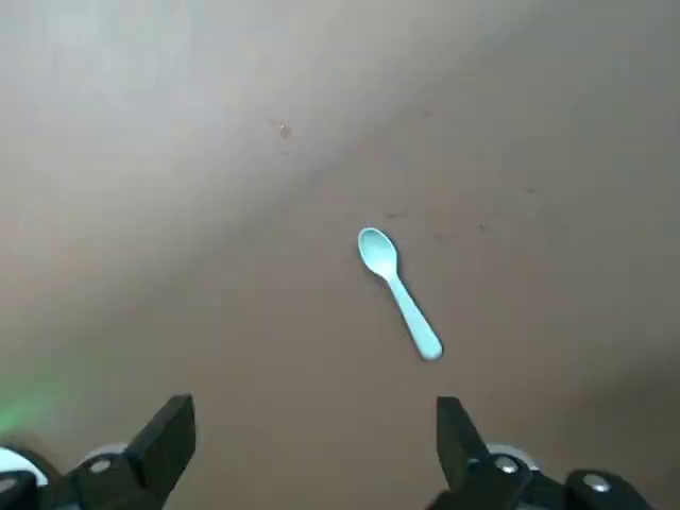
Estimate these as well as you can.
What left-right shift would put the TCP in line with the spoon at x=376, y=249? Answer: Right: 0.043 meters
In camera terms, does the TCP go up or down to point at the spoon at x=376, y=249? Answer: Up
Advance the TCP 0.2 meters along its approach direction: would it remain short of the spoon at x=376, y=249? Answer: Yes
